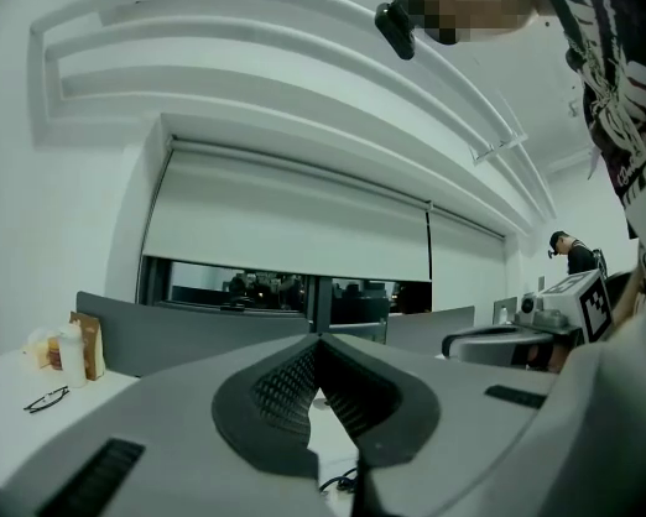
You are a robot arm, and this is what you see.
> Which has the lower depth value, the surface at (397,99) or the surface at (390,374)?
The surface at (390,374).
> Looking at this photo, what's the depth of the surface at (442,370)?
About 6.2cm.
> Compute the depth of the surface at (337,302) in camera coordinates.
About 125.1cm.
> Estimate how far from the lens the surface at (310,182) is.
About 99.4cm.
